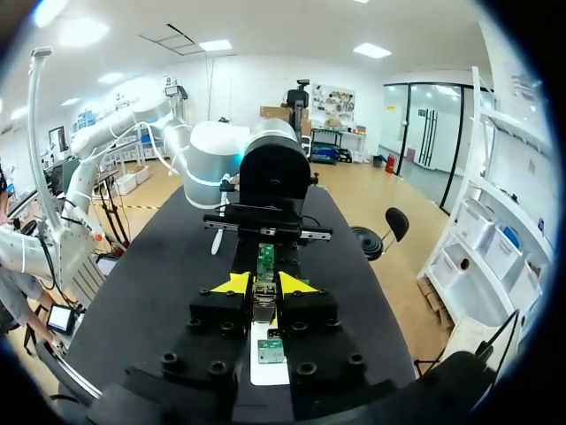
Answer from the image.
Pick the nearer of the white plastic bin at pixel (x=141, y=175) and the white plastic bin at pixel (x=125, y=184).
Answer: the white plastic bin at pixel (x=125, y=184)
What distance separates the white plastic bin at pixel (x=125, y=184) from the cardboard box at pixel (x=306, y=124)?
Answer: 351.8 cm
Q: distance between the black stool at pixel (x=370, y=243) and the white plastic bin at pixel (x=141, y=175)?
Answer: 361.6 cm
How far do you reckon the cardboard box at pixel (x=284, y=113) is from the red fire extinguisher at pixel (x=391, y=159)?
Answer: 271.5 cm
